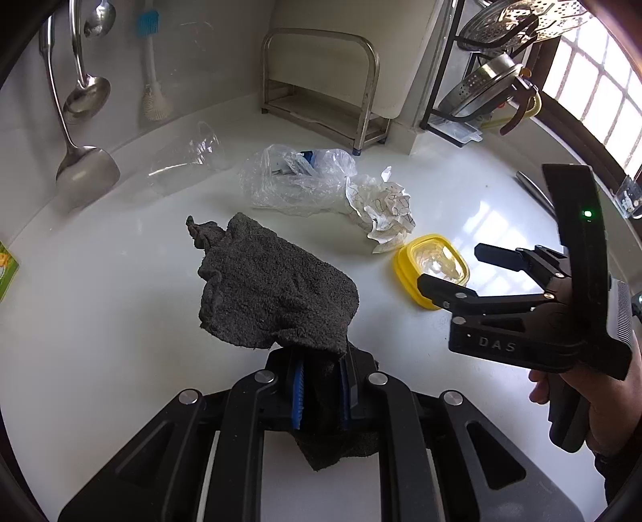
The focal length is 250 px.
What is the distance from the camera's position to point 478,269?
233 millimetres

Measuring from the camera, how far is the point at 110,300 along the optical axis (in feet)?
0.551

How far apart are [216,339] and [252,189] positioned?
0.143 metres

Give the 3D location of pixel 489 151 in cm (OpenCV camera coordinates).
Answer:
(40.6, -28.0, 44.1)

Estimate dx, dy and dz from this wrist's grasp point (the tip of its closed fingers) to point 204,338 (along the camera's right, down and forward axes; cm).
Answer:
(-8.9, 1.9, 3.6)

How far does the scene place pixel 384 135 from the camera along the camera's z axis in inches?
13.25

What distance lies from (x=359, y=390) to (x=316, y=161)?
209 mm

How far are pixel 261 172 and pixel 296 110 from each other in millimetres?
212

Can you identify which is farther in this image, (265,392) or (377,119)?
(377,119)

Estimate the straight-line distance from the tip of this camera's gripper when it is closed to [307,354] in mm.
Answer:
38

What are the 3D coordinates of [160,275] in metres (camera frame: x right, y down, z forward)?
(-0.147, 0.006, 0.190)

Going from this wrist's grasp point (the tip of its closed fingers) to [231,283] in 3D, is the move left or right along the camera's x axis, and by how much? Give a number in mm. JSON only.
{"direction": "left", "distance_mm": 38}

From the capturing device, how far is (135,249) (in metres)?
0.201

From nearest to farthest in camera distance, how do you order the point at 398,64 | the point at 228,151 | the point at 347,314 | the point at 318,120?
the point at 347,314 < the point at 398,64 < the point at 228,151 < the point at 318,120

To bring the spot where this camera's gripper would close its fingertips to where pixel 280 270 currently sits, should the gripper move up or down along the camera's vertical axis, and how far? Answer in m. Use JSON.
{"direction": "up", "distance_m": 0.034}

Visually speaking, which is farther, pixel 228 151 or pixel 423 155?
pixel 423 155

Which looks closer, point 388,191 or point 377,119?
point 388,191

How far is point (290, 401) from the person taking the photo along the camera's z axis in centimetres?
7.0

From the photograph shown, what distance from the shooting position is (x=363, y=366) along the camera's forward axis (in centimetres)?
8.7

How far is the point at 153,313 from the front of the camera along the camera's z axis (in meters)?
0.170

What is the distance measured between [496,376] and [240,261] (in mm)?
232

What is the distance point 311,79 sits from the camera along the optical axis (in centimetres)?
28.5

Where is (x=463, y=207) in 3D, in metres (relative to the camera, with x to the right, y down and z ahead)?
(0.195, -0.083, 0.290)

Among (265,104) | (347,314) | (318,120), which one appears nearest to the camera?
(347,314)

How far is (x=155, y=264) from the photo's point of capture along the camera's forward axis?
195 millimetres

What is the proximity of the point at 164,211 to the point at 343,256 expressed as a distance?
0.674ft
